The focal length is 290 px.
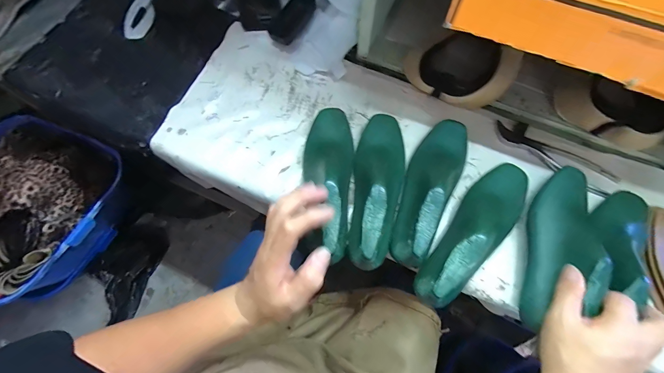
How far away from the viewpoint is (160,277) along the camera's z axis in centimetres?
106.8

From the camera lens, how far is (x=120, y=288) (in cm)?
99.8

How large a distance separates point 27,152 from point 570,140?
1.295 metres

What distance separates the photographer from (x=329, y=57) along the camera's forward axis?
0.514 metres

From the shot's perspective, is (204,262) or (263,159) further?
(204,262)

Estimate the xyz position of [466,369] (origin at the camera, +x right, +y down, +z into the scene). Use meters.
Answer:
(0.359, 0.487, 0.768)

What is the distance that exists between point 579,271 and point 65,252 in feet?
3.667

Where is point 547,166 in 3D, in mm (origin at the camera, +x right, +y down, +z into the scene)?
(336, -30, 450)

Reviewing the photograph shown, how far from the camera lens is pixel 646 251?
400mm

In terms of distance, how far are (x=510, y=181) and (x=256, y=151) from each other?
0.392 m

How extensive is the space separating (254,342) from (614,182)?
610 mm

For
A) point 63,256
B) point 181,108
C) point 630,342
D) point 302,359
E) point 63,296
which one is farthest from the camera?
point 63,296

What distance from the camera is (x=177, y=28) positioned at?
0.597 meters

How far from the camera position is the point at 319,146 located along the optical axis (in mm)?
428

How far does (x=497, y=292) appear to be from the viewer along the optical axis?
0.398 metres

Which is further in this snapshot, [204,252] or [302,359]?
[204,252]

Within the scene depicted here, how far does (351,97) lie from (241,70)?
20.4 centimetres

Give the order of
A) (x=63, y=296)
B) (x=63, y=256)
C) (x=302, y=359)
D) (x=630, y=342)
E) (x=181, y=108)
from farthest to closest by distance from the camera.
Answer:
(x=63, y=296) > (x=63, y=256) > (x=181, y=108) > (x=302, y=359) > (x=630, y=342)

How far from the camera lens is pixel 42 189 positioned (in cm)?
72.8

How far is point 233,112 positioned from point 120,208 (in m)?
0.689

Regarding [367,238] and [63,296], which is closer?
[367,238]

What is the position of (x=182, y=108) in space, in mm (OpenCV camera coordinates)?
(-258, -135, 496)

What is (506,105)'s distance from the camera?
48.6 centimetres
